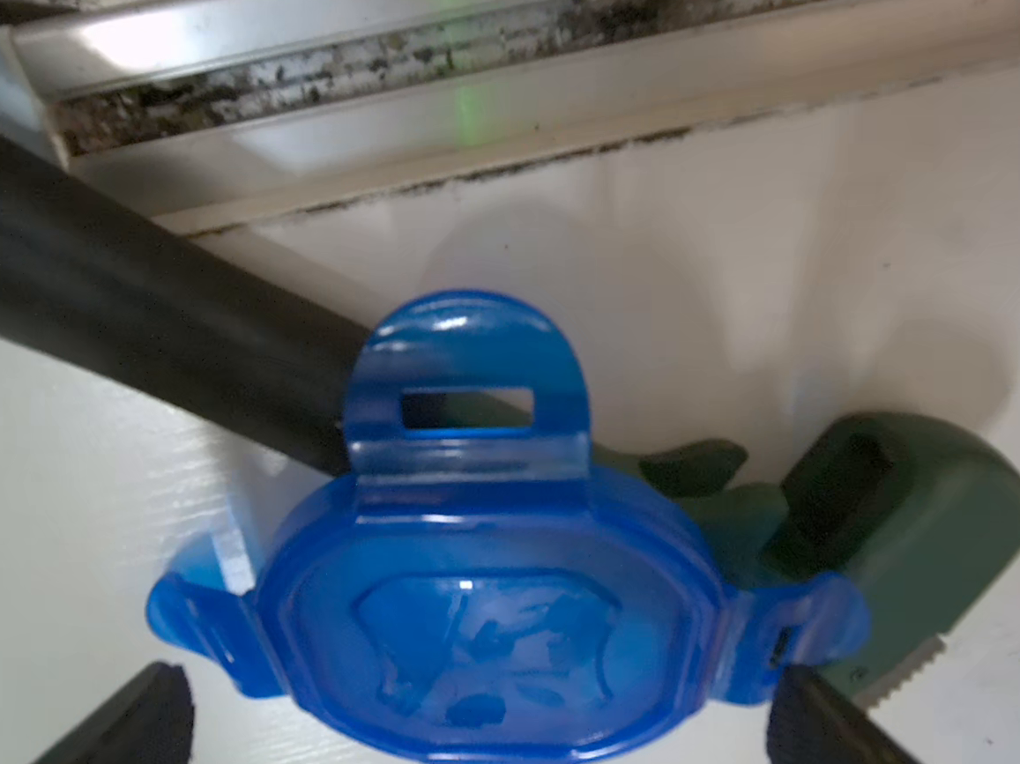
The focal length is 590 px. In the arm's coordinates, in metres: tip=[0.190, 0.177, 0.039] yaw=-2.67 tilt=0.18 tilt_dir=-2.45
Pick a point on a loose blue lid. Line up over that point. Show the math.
Loose blue lid: pixel (487, 620)
Going straight down, the gripper lands at: (472, 655)
Offset right in the image ≈ 0.002 m
Offset up in the image ≈ 0.008 m
Image right, in the arm's axes = (cos(yaw), sin(yaw)) = (cos(-2.67), sin(-2.67)) = (-0.891, -0.454)
Image up, in the arm's axes = (-sin(yaw), cos(yaw)) = (0.454, -0.891)
Move = offset right * image right + offset up * image up = 0.002 * (-0.891, -0.454) + 0.008 * (0.454, -0.891) = (0.002, -0.008) m
Goal = tip + move = (0.190, 0.177) + (0.002, -0.008) = (0.192, 0.169) m
Length of the move = sqrt(0.002^2 + (-0.008)^2) = 0.008 m
Lined up to begin with (within 0.02 m)? 0.008 < 0.02, so yes
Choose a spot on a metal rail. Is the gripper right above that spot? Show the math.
Metal rail: pixel (461, 43)
Going straight down, the gripper lands at: (472, 655)
Offset right in the image ≈ 0.004 m
Offset up in the image ≈ 0.090 m
Image right, in the arm's axes = (cos(yaw), sin(yaw)) = (cos(-2.67), sin(-2.67)) = (-0.891, -0.454)
Image up, in the arm's axes = (-sin(yaw), cos(yaw)) = (0.454, -0.891)
Move = offset right * image right + offset up * image up = 0.004 * (-0.891, -0.454) + 0.090 * (0.454, -0.891) = (0.037, -0.082) m
Goal = tip + move = (0.190, 0.177) + (0.037, -0.082) = (0.227, 0.095) m
Length of the move = sqrt(0.037^2 + (-0.082)^2) = 0.090 m
Lined up (within 0.02 m)? 0.090 >= 0.02, so no
